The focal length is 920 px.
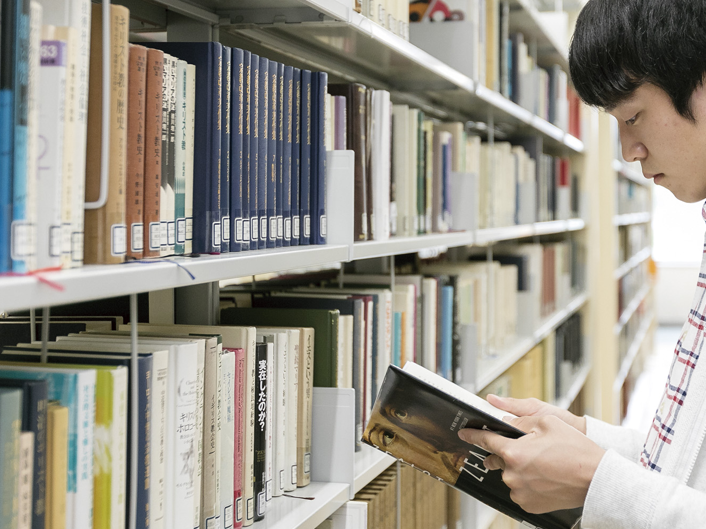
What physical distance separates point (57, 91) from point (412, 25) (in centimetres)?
160

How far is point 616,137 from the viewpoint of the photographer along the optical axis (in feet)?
15.7

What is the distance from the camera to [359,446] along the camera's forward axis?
66.5 inches

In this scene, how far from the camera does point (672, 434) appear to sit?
3.50ft

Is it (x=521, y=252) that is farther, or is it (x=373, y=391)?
(x=521, y=252)

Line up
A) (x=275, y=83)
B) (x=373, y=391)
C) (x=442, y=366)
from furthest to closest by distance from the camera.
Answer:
(x=442, y=366), (x=373, y=391), (x=275, y=83)

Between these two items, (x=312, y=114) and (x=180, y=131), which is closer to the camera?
(x=180, y=131)

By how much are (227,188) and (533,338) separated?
2096mm

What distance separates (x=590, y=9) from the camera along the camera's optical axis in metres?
1.16

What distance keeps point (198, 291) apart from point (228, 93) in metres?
0.46

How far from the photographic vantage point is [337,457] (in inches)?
57.7

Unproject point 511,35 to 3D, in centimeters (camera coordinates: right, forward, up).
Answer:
(57, 321, 82)

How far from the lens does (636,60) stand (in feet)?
3.59

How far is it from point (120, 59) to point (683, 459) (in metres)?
0.74

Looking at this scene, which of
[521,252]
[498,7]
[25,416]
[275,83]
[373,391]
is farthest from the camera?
[521,252]

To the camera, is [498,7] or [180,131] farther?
[498,7]

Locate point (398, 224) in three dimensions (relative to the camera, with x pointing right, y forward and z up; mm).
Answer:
(95, 1898, 83)

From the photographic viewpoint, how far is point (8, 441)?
806 mm

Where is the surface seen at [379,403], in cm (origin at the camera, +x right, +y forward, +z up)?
(4, 125, -19)

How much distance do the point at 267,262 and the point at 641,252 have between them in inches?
261

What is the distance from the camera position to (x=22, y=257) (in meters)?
0.78

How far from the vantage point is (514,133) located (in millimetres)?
3511

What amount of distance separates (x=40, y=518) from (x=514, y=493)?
55 cm
